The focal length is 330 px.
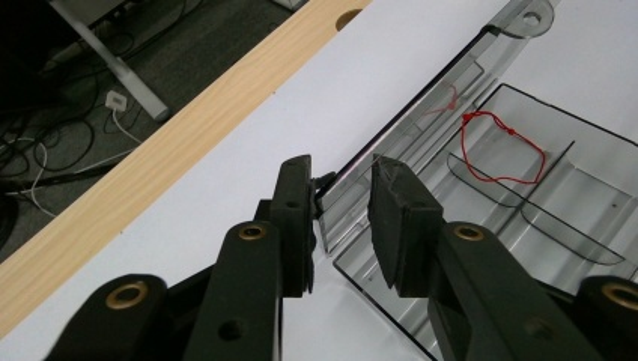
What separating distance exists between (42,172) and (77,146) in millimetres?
160

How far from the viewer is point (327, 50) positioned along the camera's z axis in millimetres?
355

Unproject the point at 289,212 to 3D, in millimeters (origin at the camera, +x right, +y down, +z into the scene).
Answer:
(-7, 8, 80)

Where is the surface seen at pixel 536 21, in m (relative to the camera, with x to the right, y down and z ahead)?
(0.058, -0.042, 0.086)

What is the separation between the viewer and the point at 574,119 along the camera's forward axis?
0.701ft

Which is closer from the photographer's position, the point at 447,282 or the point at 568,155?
the point at 447,282

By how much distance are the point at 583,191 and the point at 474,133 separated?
8.6 cm

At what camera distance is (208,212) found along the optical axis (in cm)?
29.1

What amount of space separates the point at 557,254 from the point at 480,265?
20.7 centimetres

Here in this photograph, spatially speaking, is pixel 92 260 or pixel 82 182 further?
pixel 82 182

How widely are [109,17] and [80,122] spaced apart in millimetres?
653

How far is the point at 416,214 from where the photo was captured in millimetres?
77

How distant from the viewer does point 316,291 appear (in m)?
0.241

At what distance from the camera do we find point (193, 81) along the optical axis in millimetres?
1368

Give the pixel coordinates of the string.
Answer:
(500, 148)

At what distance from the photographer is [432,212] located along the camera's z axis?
7.7cm

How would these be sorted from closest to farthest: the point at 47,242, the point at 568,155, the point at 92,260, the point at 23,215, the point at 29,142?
the point at 568,155
the point at 92,260
the point at 47,242
the point at 23,215
the point at 29,142

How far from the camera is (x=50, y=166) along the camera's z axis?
1300mm

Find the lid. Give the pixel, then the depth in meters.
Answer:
(444, 97), 0.132 meters
